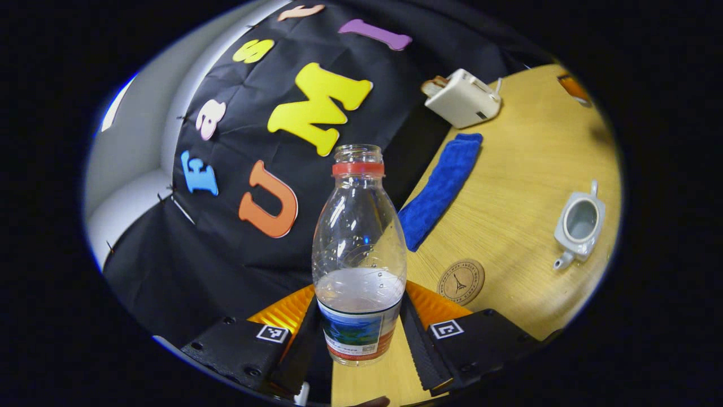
(1) What distance is the folded blue cloth at pixel (444,190) from the camera at?
Solution: 0.419 m.
(2) How far from the camera would you say the spot at pixel (430,115) is?
Solution: 0.505 m.
(3) how far is it the spot at pixel (430,115) to the folded blue cloth at pixel (444,190)
Solution: 0.316 m.
